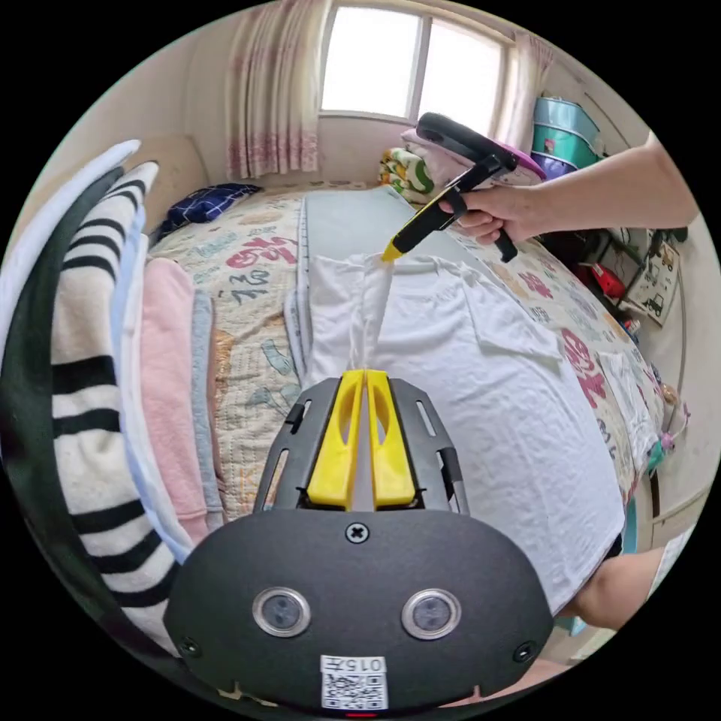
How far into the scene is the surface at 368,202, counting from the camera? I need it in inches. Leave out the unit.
29.8
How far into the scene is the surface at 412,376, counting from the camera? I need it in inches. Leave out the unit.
10.2
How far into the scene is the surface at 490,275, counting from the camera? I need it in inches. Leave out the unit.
18.6
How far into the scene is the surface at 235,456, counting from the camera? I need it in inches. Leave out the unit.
8.1
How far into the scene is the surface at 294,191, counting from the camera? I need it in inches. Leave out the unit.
38.6
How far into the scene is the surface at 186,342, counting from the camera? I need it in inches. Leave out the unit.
7.1
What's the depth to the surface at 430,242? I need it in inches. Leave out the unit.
20.9
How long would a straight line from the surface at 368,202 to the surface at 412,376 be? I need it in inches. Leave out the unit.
35.0
